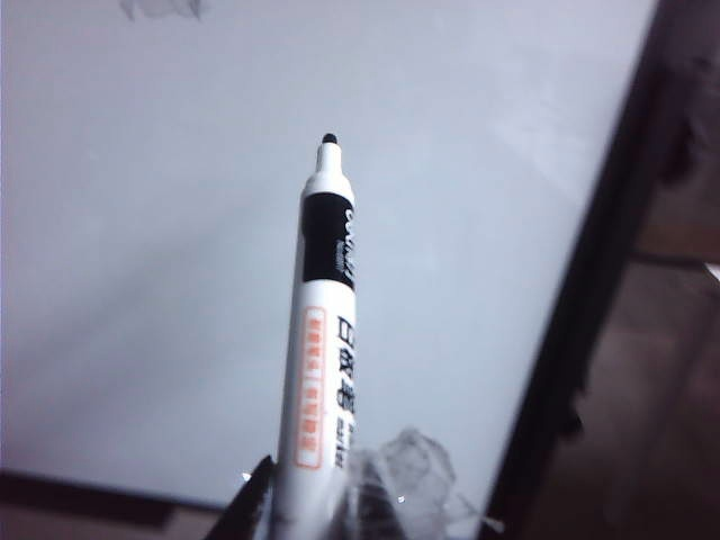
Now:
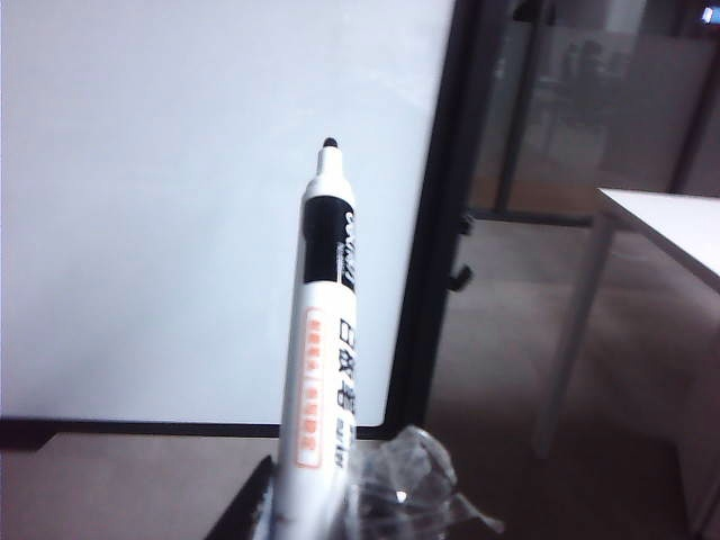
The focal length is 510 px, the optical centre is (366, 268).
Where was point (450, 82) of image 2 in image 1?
[582, 259]
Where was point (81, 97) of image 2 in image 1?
[238, 250]
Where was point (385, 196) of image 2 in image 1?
[503, 348]
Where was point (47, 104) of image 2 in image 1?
[209, 254]
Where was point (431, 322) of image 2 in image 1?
[537, 466]
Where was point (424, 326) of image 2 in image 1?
[530, 469]
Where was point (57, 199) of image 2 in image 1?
[207, 329]
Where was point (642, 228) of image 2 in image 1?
out of view
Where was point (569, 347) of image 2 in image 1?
[658, 421]
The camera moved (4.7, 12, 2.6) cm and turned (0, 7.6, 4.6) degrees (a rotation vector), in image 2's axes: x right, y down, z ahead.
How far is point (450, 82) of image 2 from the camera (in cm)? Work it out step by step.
In image 1: (582, 259)
Lens distortion: small
Corrected for the turn = (582, 259) rotated by (0, -7.6, -4.6) degrees = (505, 246)
Shift in y = 246 - 82 = 164 px
Pixels from centre = 246 - 268 = -22 px
Depth = (focal length * move down - pixels from centre * move ahead) / shift = (510 * 12 - (-22) * 2.6) / 164 = (6120 - (-57.2)) / 164 = 6177.2 / 164 = 37.7 cm
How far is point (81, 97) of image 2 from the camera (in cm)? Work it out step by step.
In image 1: (238, 250)
Lens distortion: small
Corrected for the turn = (238, 250) rotated by (0, -7.6, -4.6) degrees = (162, 263)
Shift in y = 263 - 97 = 166 px
Pixels from centre = 263 - 268 = -5 px
Depth = (focal length * move down - pixels from centre * move ahead) / shift = (510 * 12 - (-5) * 2.6) / 166 = (6120 - (-13)) / 166 = 6133 / 166 = 36.9 cm
